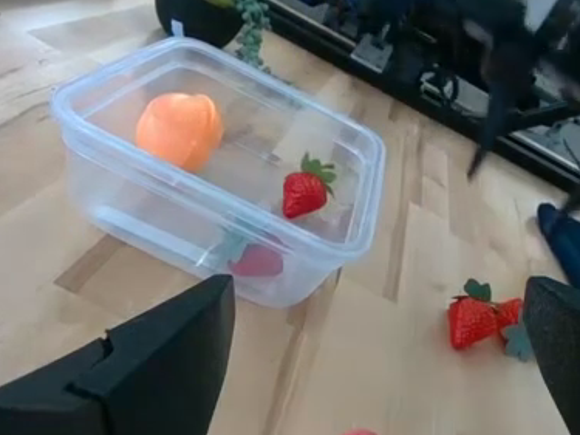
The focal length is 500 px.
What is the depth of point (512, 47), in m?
0.29
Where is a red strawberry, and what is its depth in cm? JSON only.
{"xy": [305, 191], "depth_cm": 33.1}
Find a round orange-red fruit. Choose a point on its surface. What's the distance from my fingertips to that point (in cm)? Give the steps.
Where the fingertips would meet: at (383, 296), depth ~ 11.0 cm
Round orange-red fruit: at (178, 129), depth ~ 31.4 cm
Ahead = object depth - fingertip depth = 31.4 - 11.0 = 20.4 cm
Right of the fingertips ~ -10.9 cm
Down from the fingertips ~ -6.9 cm
Total distance = sqrt(ahead**2 + right**2 + down**2) = sqrt(20.4**2 + (-10.9)**2 + (-6.9)**2) = 24.1 cm
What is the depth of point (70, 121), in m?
0.22
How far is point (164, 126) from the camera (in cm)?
31.2
